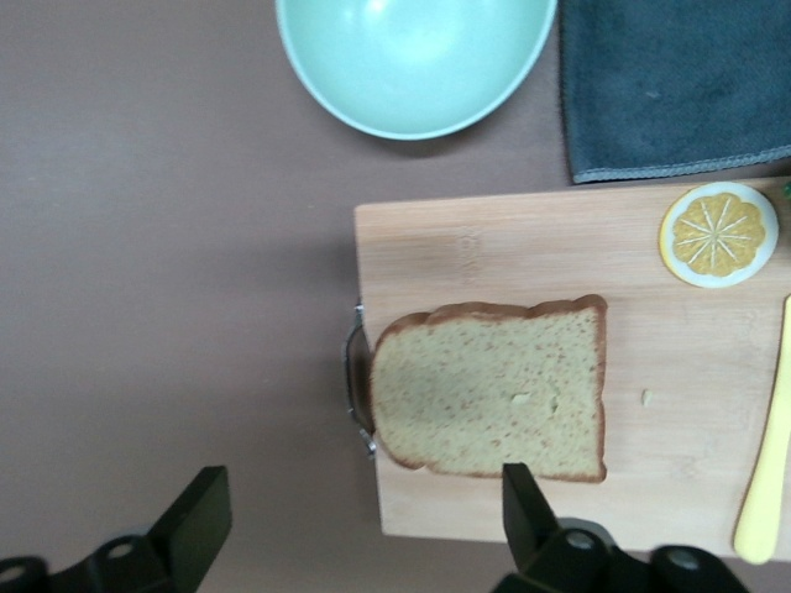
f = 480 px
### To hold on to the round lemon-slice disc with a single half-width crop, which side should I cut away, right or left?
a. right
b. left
b

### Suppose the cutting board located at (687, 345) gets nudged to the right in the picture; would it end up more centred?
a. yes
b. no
b

